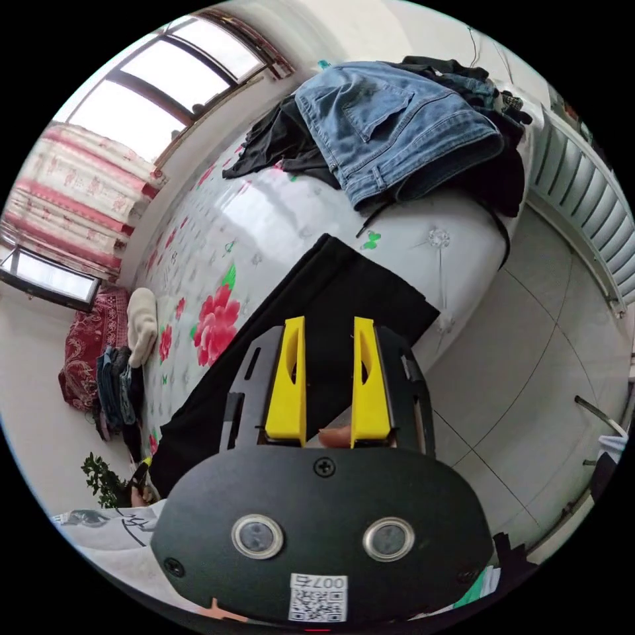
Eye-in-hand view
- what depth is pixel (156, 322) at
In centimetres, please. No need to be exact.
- 66 cm
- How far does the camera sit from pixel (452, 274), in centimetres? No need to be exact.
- 21 cm
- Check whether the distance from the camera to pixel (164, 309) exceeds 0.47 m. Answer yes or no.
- Yes
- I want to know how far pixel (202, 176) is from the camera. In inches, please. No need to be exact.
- 40 in
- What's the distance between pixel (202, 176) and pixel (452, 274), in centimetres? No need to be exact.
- 173 cm
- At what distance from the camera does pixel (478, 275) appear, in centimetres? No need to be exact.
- 20 cm
